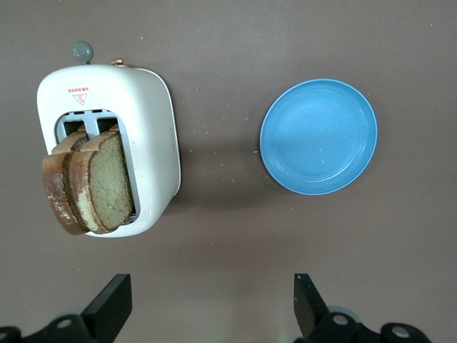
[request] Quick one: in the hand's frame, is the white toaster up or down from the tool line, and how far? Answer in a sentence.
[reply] In the tool frame, the up-or-down offset from the tool line to the white toaster is 13.9 centimetres up.
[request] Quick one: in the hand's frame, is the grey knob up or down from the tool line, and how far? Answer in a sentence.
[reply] In the tool frame, the up-or-down offset from the tool line to the grey knob is 19.0 centimetres up.
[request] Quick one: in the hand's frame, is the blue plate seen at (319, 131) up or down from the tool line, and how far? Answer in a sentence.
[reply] In the tool frame, the up-or-down offset from the tool line to the blue plate is 10.8 centimetres up.
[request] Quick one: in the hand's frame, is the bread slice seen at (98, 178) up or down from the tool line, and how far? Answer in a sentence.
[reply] In the tool frame, the up-or-down offset from the tool line to the bread slice seen at (98, 178) is 4.7 centimetres up.
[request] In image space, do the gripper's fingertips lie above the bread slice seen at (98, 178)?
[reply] No.
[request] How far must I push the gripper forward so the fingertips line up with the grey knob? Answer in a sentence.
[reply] To be level with the grey knob, the gripper must still advance 17.1 centimetres.
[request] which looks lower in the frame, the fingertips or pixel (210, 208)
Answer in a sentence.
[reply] In the frame, the fingertips appear lower than pixel (210, 208).
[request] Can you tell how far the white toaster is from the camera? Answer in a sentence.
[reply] From where the picture was taken, the white toaster is about 31.7 centimetres away.
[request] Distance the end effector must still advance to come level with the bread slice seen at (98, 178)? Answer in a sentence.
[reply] The forward distance from the fingertips along the gripper's axis to the bread slice seen at (98, 178) is 13.4 centimetres.
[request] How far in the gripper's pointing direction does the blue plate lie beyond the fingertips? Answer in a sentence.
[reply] In the pointing direction, the distance still to close between the jaws and the blue plate is 32.9 centimetres.
